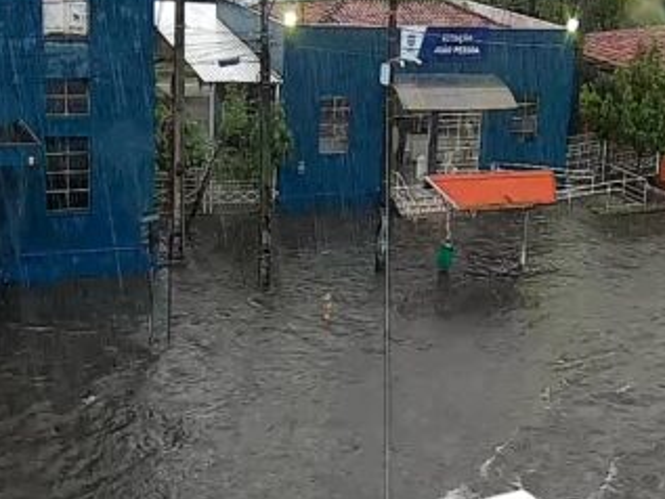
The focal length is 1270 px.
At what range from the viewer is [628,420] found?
18.2 metres

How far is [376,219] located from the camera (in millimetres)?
29000

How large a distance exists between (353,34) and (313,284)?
25.8 feet

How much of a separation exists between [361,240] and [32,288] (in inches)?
284

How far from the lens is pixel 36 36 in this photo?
23.0 metres

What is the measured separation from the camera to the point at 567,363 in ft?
66.7

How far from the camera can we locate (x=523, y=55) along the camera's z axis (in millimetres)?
31392

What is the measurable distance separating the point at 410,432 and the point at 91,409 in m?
4.53

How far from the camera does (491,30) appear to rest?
1199 inches

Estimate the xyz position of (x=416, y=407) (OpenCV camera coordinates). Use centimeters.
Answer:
(122, 231, 1848)

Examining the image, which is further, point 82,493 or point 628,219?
point 628,219

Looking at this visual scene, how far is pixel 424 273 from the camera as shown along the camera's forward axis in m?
24.8

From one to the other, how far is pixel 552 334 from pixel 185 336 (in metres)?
6.21

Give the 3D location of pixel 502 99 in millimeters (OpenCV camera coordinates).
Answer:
(4038, -3565, 30052)

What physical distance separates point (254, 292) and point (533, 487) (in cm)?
853

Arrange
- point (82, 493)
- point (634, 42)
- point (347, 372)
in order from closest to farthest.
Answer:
point (82, 493) → point (347, 372) → point (634, 42)

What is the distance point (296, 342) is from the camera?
68.8 ft

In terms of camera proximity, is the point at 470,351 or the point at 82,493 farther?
the point at 470,351

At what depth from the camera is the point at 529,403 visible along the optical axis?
61.5 ft

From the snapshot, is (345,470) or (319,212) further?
(319,212)

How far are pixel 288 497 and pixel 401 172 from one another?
1624 cm

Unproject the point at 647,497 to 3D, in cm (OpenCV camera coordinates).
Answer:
(399, 315, 1595)

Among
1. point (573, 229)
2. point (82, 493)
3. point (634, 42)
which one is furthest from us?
point (634, 42)
